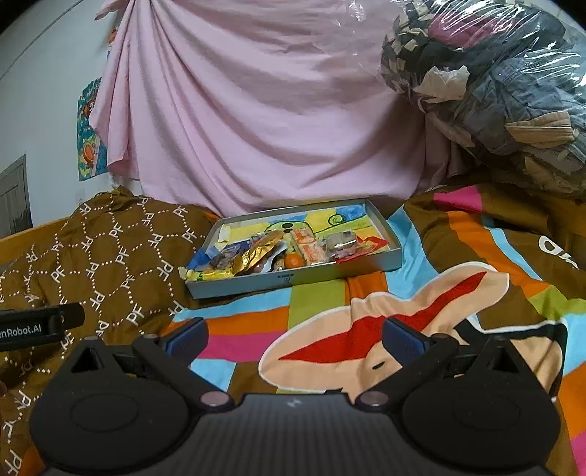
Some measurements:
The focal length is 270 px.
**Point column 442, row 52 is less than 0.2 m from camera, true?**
No

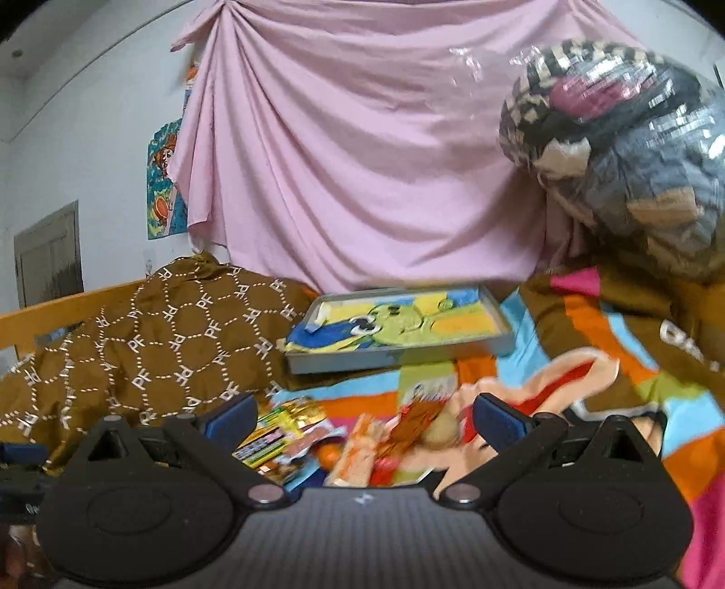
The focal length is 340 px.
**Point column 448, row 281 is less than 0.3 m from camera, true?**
No

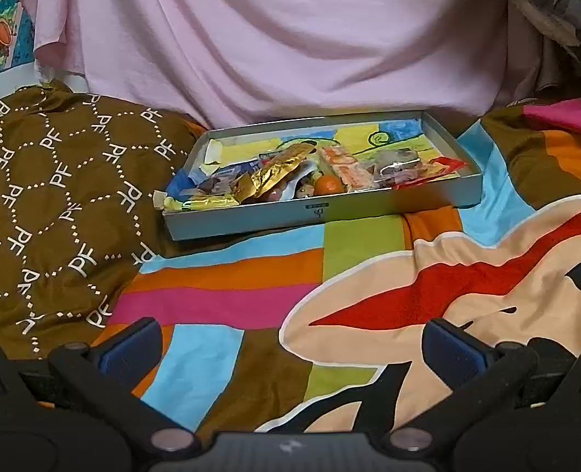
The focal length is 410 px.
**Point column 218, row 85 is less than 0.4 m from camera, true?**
No

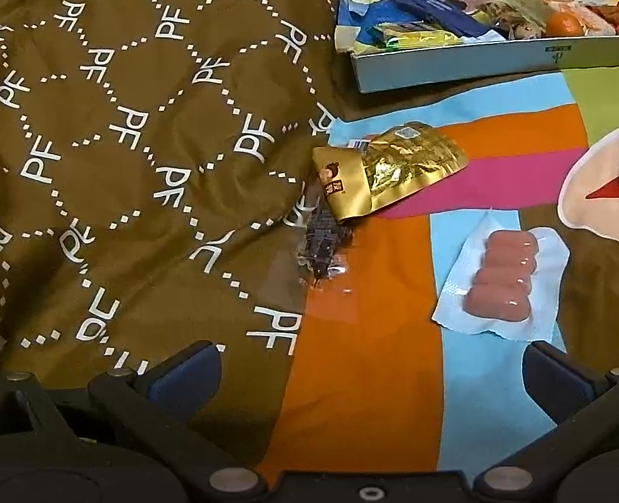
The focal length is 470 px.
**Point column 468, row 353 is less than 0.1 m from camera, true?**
No

